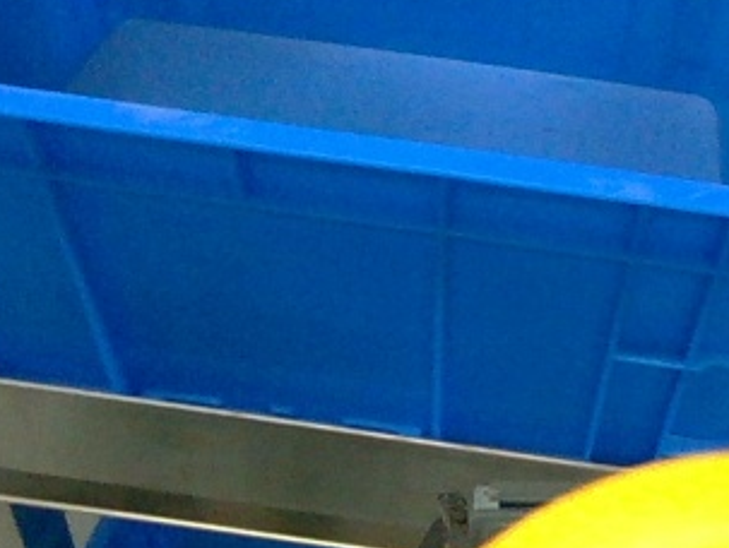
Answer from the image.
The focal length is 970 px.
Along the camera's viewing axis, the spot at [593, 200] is 29 cm out.
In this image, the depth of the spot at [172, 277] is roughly 37 cm.
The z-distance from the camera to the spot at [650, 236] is 30 cm.
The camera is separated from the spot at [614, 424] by 36 cm.
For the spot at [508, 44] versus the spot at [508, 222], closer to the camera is the spot at [508, 222].
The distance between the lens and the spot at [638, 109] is 58 cm.
